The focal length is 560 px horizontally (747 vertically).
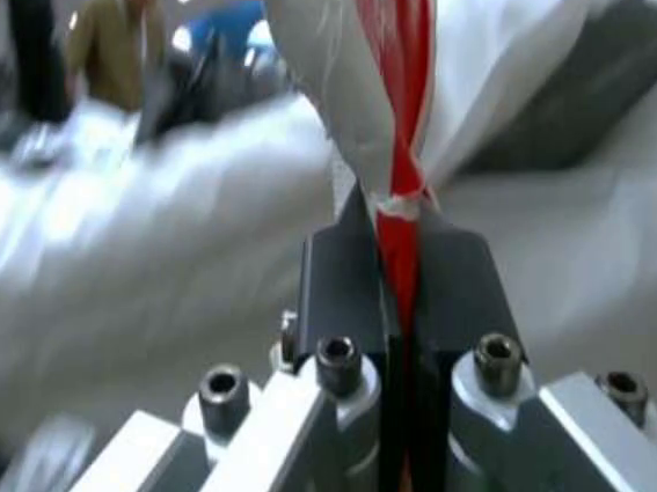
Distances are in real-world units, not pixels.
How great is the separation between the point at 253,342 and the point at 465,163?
0.739 ft

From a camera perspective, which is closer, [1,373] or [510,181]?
[1,373]

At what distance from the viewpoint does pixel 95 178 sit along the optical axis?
45.0 cm

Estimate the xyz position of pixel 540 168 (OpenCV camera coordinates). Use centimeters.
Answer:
(24.1, -6.7, 63.2)

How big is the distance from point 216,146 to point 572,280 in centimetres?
33.0

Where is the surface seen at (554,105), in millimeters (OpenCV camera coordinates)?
(244, -114, 597)

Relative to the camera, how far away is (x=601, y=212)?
519 mm

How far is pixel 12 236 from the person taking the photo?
0.424 meters

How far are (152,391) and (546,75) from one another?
43.6cm

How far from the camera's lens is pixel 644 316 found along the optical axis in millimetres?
503

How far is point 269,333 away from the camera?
0.480m

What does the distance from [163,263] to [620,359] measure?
0.404 meters

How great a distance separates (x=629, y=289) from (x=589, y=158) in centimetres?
19.4

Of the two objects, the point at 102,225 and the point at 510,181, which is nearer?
the point at 102,225

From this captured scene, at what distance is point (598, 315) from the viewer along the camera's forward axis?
1.646ft

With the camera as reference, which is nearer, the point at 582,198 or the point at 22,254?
the point at 22,254

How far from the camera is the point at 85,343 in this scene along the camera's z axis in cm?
43.7

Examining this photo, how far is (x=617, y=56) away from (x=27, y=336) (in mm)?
599

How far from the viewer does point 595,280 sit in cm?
50.6

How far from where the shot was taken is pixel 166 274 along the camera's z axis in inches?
17.12

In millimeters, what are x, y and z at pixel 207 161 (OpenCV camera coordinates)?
(-96, -51, 450)
